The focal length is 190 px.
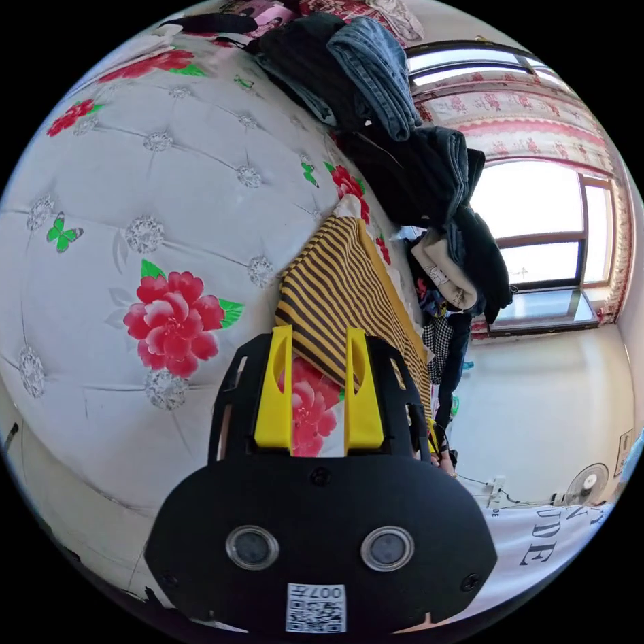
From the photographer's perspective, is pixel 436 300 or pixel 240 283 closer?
pixel 240 283

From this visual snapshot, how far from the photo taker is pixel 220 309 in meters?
0.16

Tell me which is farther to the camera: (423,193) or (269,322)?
(423,193)

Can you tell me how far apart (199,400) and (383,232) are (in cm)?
54.5

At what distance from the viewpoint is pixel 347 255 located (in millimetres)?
289

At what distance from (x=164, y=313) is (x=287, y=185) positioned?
228mm

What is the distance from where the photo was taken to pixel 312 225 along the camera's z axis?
0.26 meters

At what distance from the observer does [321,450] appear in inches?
8.93

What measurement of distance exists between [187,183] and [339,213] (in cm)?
23.7

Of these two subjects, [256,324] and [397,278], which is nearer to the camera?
[256,324]

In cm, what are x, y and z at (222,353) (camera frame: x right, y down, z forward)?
(-8.6, 2.7, 15.2)

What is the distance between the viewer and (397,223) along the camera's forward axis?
1.856 ft

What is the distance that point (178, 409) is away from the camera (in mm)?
113

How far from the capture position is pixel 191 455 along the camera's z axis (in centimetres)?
11.0

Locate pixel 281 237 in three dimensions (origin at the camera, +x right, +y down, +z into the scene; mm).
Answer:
(-49, -102, 216)

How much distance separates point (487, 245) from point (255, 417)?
673 mm

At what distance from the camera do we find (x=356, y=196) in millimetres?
388

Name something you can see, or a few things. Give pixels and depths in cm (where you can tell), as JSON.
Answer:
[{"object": "striped long sleeve", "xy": [343, 296], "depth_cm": 27.6}, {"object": "floral quilted bed", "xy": [131, 200]}]
